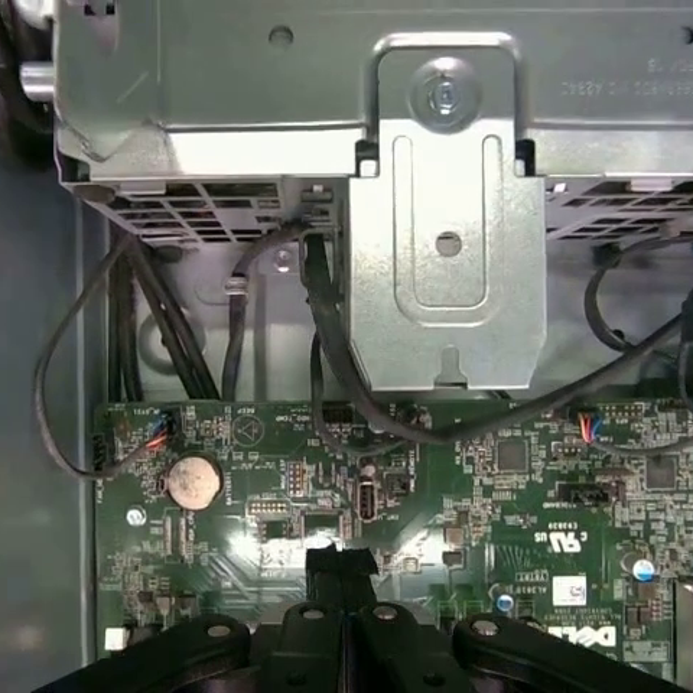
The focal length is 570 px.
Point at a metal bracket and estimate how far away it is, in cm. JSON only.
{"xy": [446, 220], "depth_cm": 14.0}
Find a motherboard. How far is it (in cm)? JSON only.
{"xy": [520, 523], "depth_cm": 22.3}
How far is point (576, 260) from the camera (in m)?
0.24
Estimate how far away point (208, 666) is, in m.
0.10
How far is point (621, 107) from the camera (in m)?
0.14
